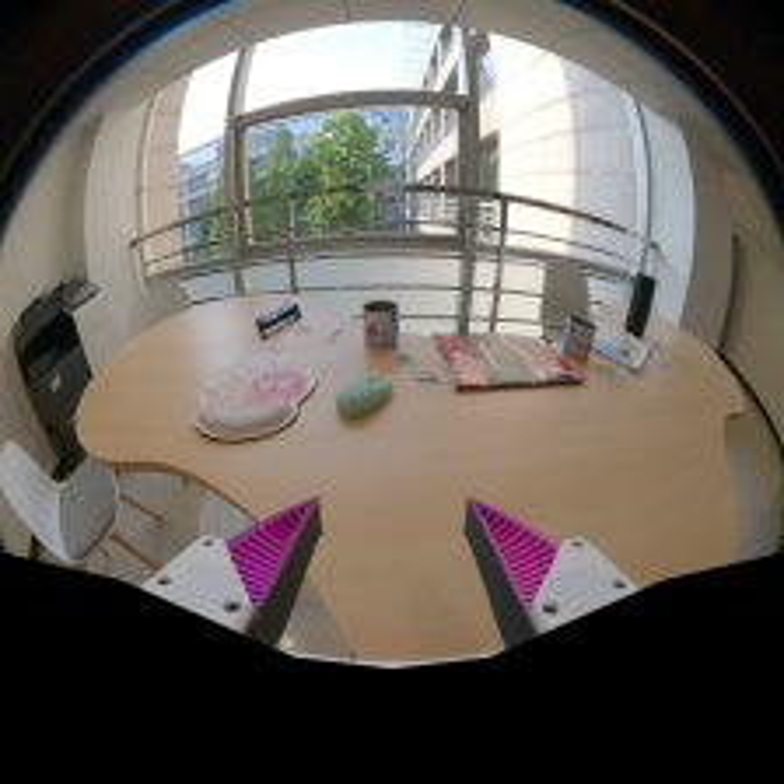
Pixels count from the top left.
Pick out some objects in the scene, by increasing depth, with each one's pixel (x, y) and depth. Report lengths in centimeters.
1. green computer mouse: [358, 397], 44.9 cm
2. pink mouse pad: [264, 397], 47.5 cm
3. mug: [579, 334], 56.4 cm
4. mug: [379, 316], 57.0 cm
5. red magazine: [474, 358], 57.7 cm
6. black stapler: [267, 323], 68.8 cm
7. black bottle: [635, 313], 72.9 cm
8. white chair: [169, 299], 115.7 cm
9. white chair: [565, 285], 140.7 cm

